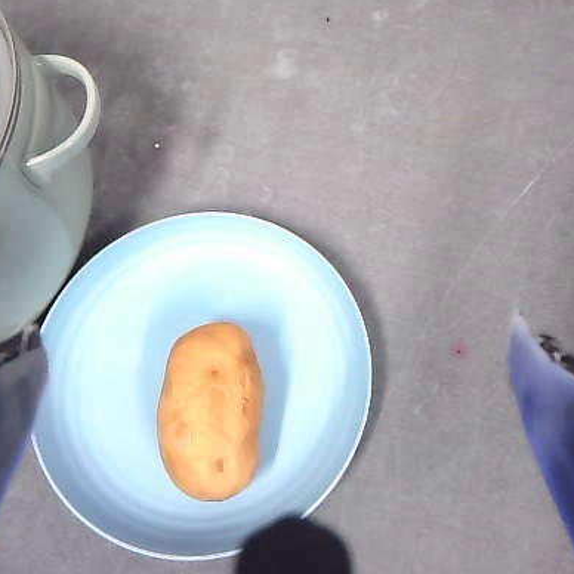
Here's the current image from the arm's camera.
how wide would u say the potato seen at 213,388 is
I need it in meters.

0.055

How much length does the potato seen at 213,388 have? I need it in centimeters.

9.0

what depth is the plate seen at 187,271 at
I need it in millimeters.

435

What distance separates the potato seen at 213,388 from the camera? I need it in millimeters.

353

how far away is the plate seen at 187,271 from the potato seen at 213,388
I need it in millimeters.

102

